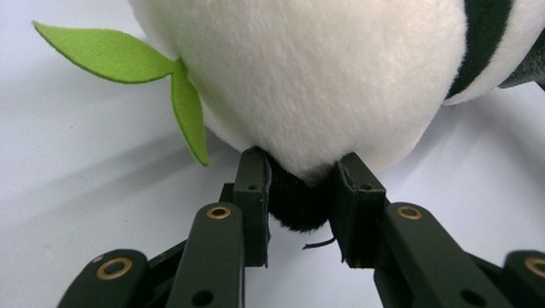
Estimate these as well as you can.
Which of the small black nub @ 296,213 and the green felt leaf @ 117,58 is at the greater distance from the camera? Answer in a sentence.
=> Ranking the small black nub @ 296,213 and the green felt leaf @ 117,58 by depth, the farther comes out as the small black nub.
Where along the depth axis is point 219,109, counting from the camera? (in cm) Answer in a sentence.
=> From where the picture was taken, point 219,109 is about 9.8 centimetres away.
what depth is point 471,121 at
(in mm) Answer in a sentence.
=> From where the picture was taken, point 471,121 is about 271 millimetres away.
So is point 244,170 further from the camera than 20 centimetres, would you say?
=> No.
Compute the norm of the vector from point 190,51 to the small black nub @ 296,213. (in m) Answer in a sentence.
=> The actual distance between point 190,51 and the small black nub @ 296,213 is close to 0.063 metres.
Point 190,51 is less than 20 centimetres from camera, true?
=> Yes.
